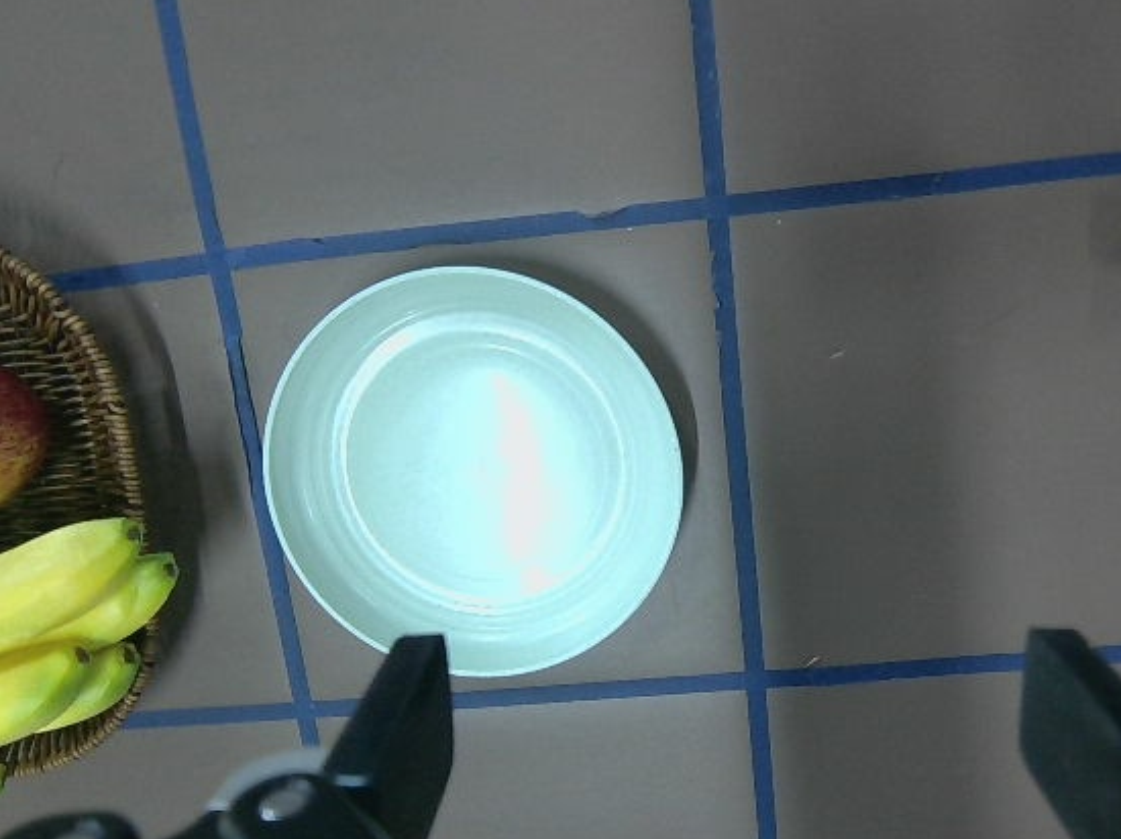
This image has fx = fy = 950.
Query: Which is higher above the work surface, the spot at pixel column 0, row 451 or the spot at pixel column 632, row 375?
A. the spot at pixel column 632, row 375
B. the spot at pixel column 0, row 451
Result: B. the spot at pixel column 0, row 451
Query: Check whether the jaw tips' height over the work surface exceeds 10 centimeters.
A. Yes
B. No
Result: A. Yes
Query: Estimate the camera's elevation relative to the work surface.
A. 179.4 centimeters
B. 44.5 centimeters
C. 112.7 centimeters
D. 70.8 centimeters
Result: B. 44.5 centimeters
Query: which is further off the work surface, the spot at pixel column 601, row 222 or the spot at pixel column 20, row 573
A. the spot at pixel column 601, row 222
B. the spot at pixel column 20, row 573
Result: B. the spot at pixel column 20, row 573
